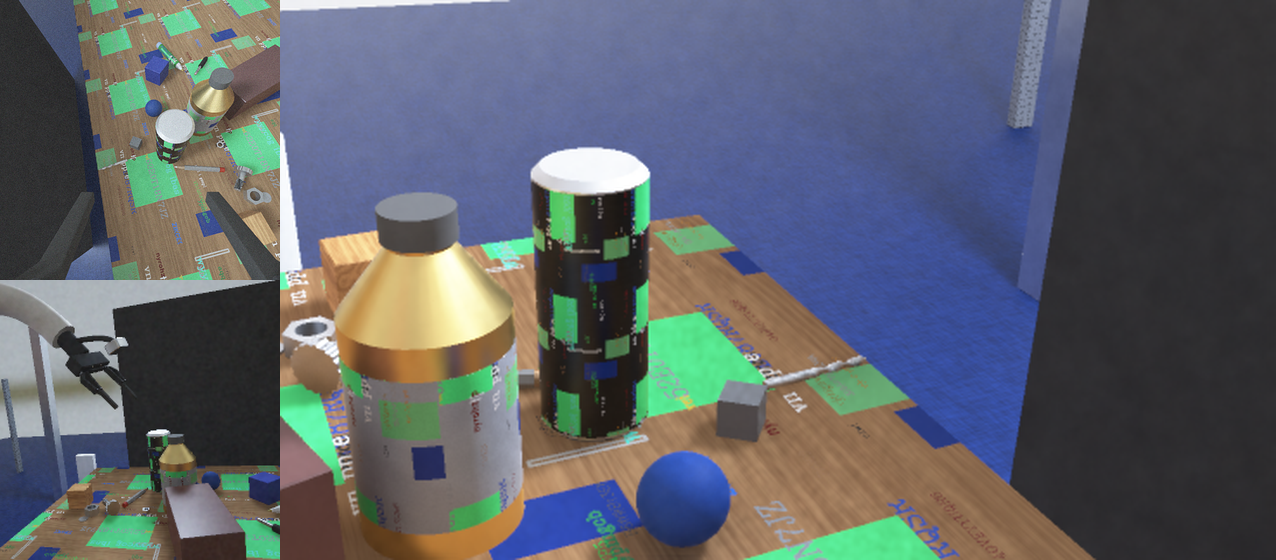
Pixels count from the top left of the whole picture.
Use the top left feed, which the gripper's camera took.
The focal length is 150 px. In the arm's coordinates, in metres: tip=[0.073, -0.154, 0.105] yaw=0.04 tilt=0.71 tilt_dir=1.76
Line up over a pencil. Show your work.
Pencil: at (202, 168)
Where the gripper would land if it went straight down: (155, 198)
Offset right in the picture ≈ 0.094 m
Offset up in the picture ≈ 0.054 m
Picture right, in the arm's axes = (cos(yaw), sin(yaw)) = (cos(0.04), sin(0.04)) = (0.999, 0.040)
Picture up, in the arm's axes = (-sin(yaw), cos(yaw)) = (-0.040, 0.999)
Move = offset right * picture right + offset up * picture up = 0.094 * (0.999, 0.040) + 0.054 * (-0.040, 0.999) = (0.092, 0.058) m
Goal = tip + move = (0.073, -0.154) + (0.092, 0.058) = (0.165, -0.096) m
Distance to move = sqrt(0.092^2 + 0.058^2) = 0.109 m
Lined up before moving (within 0.02 m)? 0.109 >= 0.02, so no
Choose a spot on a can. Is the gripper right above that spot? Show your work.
Can: at (173, 134)
Where the gripper would land if it went straight down: (155, 198)
Offset right in the picture ≈ 0.029 m
Offset up in the picture ≈ 0.078 m
Picture right, in the arm's axes = (cos(yaw), sin(yaw)) = (cos(0.04), sin(0.04)) = (0.999, 0.040)
Picture up, in the arm's axes = (-sin(yaw), cos(yaw)) = (-0.040, 0.999)
Move = offset right * picture right + offset up * picture up = 0.029 * (0.999, 0.040) + 0.078 * (-0.040, 0.999) = (0.026, 0.079) m
Goal = tip + move = (0.073, -0.154) + (0.026, 0.079) = (0.099, -0.075) m
Distance to move = sqrt(0.026^2 + 0.079^2) = 0.083 m
Lined up (within 0.02 m)? 0.083 >= 0.02, so no
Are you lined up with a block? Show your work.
Block: at (258, 226)
Where the gripper would land if it went straight down: (155, 198)
Offset right in the picture ≈ 0.156 m
Offset up in the picture ≈ -0.040 m
Picture right, in the arm's axes = (cos(yaw), sin(yaw)) = (cos(0.04), sin(0.04)) = (0.999, 0.040)
Picture up, in the arm's axes = (-sin(yaw), cos(yaw)) = (-0.040, 0.999)
Move = offset right * picture right + offset up * picture up = 0.156 * (0.999, 0.040) + (-0.040) * (-0.040, 0.999) = (0.157, -0.034) m
Goal = tip + move = (0.073, -0.154) + (0.157, -0.034) = (0.230, -0.188) m
Distance to move = sqrt(0.157^2 + (-0.034)^2) = 0.161 m
Lined up (within 0.02 m)? 0.161 >= 0.02, so no
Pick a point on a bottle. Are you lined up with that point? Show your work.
Bottle: at (210, 100)
Where the gripper would land if it went straight down: (155, 198)
Offset right in the picture ≈ 0.094 m
Offset up in the picture ≈ 0.140 m
Picture right, in the arm's axes = (cos(yaw), sin(yaw)) = (cos(0.04), sin(0.04)) = (0.999, 0.040)
Picture up, in the arm's axes = (-sin(yaw), cos(yaw)) = (-0.040, 0.999)
Move = offset right * picture right + offset up * picture up = 0.094 * (0.999, 0.040) + 0.140 * (-0.040, 0.999) = (0.088, 0.144) m
Goal = tip + move = (0.073, -0.154) + (0.088, 0.144) = (0.161, -0.010) m
Distance to move = sqrt(0.088^2 + 0.144^2) = 0.169 m
Lined up (within 0.02 m)? 0.169 >= 0.02, so no
